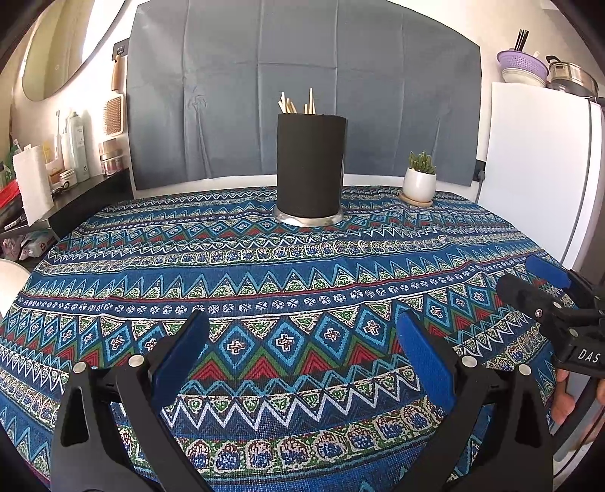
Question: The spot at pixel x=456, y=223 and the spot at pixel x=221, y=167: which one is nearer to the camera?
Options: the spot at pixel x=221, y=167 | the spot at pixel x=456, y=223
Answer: the spot at pixel x=456, y=223

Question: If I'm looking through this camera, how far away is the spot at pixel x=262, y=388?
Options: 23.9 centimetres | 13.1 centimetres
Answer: 13.1 centimetres

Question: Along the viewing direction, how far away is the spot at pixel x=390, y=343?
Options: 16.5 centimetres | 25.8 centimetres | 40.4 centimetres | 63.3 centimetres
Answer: 16.5 centimetres

